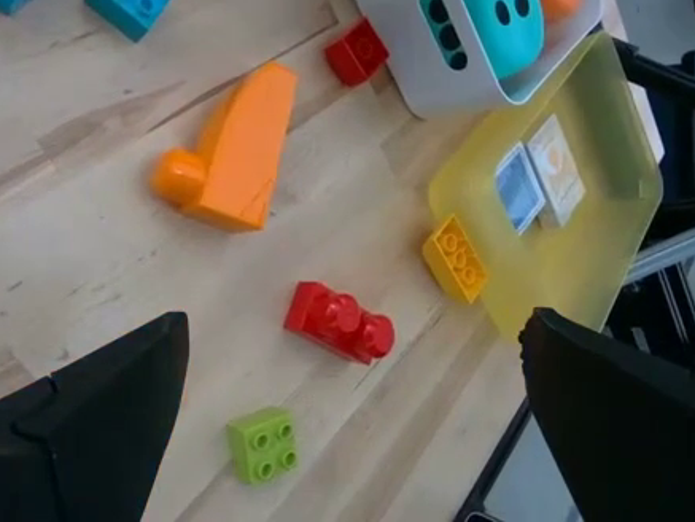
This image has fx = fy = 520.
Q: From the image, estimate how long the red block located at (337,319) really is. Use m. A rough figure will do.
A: 0.07 m.
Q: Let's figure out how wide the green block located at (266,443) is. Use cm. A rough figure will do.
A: 4 cm.
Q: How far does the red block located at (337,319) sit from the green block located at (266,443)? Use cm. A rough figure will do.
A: 8 cm.
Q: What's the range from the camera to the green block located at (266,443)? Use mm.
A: 281 mm.
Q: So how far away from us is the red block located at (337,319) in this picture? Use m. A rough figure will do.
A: 0.30 m.
